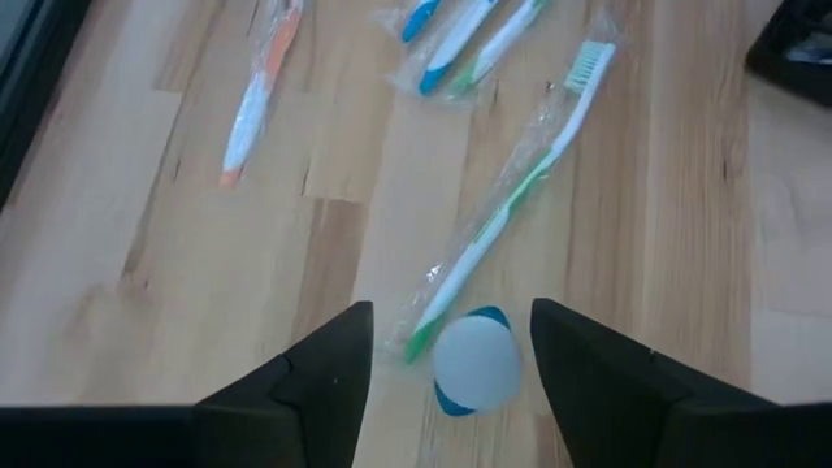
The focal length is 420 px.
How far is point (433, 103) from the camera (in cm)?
22.6
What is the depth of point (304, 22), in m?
0.254
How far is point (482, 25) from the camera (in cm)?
23.1
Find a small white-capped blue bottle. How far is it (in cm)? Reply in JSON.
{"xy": [475, 364], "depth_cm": 10.8}
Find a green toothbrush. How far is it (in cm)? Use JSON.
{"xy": [516, 198], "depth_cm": 19.9}
